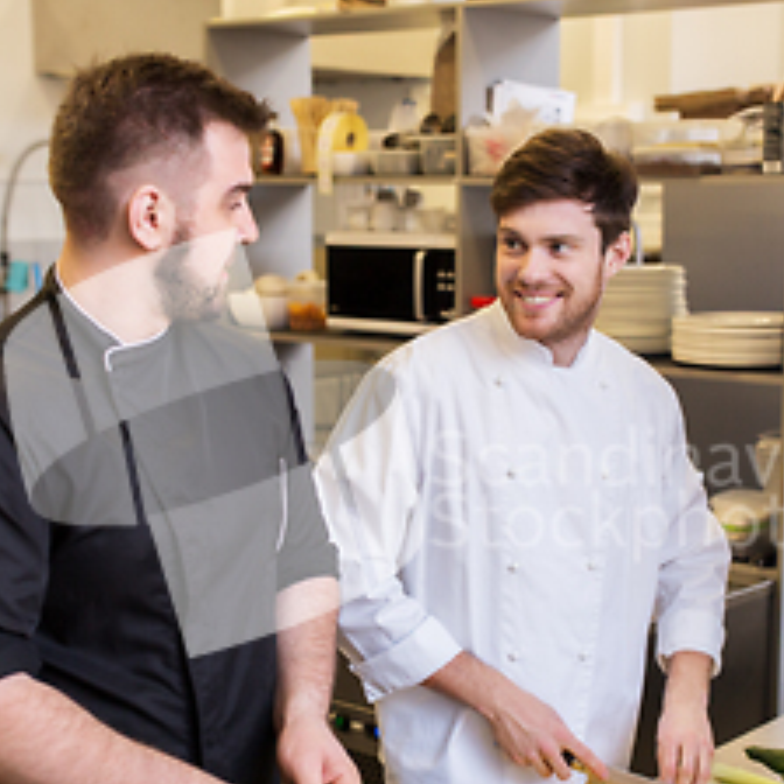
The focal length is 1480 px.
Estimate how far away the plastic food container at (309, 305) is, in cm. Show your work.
Endpoints: (307, 278), (307, 331)
True span ≈ 14.6 cm
Apparent span = 331 - 278 = 53 px
Depth = focal length · true span / apparent span = 1480 · 14.6 / 53 = 407.7 cm
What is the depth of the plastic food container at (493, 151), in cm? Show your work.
Endpoints: (465, 134), (530, 134)
True span ≈ 14.9 cm
Apparent span = 530 - 465 = 65 px
Depth = focal length · true span / apparent span = 1480 · 14.9 / 65 = 339.3 cm
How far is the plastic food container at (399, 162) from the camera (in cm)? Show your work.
Endpoints: (371, 162), (421, 162)
True span ≈ 12.2 cm
Apparent span = 421 - 371 = 50 px
Depth = focal length · true span / apparent span = 1480 · 12.2 / 50 = 361.1 cm
